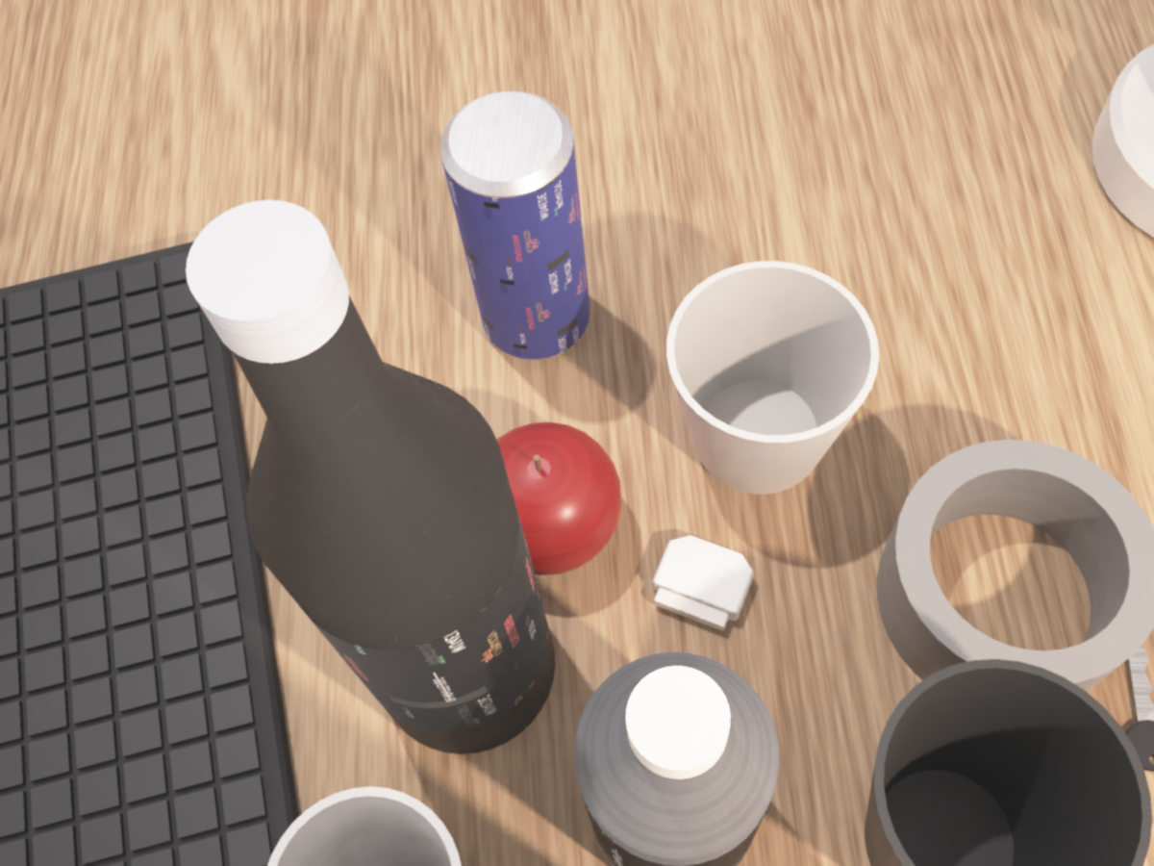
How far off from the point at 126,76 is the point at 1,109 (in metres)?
0.071

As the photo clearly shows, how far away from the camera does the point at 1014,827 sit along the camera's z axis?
468 mm

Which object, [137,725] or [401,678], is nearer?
[401,678]

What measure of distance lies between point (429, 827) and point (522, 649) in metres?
0.068

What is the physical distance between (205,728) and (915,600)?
0.290m

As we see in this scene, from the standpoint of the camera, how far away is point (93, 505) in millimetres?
544

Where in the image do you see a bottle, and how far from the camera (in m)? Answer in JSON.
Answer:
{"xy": [376, 492], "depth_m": 0.309}

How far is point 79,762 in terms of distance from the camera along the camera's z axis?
49.2cm

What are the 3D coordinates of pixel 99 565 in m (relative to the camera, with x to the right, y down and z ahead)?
(-0.210, 0.058, 0.531)

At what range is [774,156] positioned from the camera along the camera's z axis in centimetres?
63.0

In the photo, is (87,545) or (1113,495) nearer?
(1113,495)

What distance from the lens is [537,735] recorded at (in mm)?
502

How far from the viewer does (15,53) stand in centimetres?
69.7

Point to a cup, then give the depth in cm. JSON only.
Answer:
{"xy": [769, 370], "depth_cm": 56.0}

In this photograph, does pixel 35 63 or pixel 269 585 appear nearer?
pixel 269 585

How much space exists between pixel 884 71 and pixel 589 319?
21.9 cm

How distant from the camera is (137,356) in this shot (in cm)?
57.9

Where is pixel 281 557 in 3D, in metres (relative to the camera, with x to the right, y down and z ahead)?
(-0.081, 0.034, 0.333)

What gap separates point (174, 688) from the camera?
1.653 feet
